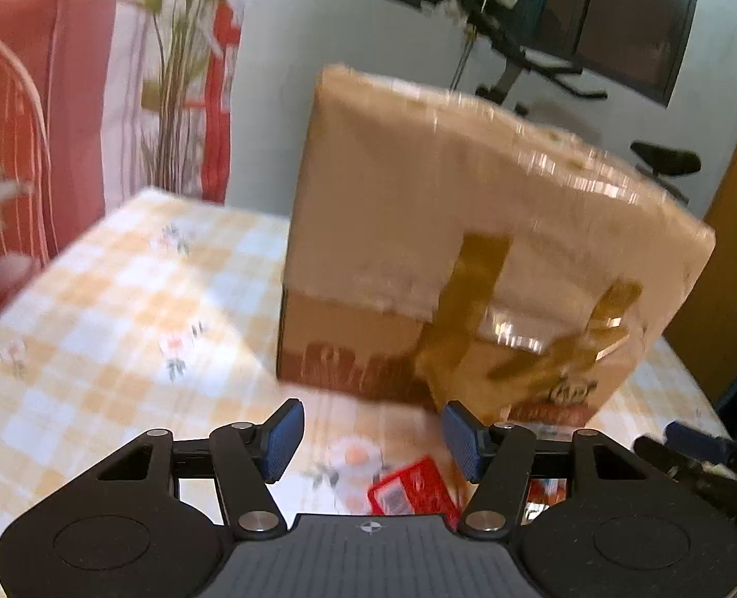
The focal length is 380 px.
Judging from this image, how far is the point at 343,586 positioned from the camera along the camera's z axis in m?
0.043

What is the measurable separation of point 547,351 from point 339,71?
22.0 centimetres

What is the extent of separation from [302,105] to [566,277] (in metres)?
1.169

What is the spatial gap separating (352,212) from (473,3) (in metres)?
1.831

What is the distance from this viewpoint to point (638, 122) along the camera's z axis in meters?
1.025

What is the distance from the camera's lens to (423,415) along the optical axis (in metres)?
0.296

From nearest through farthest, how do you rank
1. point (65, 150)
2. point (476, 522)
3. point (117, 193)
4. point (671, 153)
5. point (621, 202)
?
point (476, 522), point (621, 202), point (65, 150), point (117, 193), point (671, 153)

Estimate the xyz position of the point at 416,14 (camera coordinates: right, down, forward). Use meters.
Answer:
(0.186, -1.125, 1.199)

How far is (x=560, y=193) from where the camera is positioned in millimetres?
185

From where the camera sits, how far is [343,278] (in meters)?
0.230

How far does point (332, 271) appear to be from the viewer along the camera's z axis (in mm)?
228

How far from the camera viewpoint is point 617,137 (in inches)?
43.48

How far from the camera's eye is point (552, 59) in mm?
1223

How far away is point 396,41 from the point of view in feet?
4.006

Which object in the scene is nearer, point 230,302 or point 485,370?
point 485,370

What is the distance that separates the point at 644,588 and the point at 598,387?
0.292 m

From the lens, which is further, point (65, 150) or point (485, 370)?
point (65, 150)

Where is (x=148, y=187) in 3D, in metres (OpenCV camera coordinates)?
(-0.376, -0.195, 0.562)

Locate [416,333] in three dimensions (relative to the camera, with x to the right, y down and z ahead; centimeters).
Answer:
(3.1, 2.3, 25.1)

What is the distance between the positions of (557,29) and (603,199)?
1698 mm

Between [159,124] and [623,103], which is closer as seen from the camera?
[159,124]

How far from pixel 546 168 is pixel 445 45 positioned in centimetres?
158.7

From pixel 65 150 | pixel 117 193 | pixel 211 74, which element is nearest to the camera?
pixel 65 150
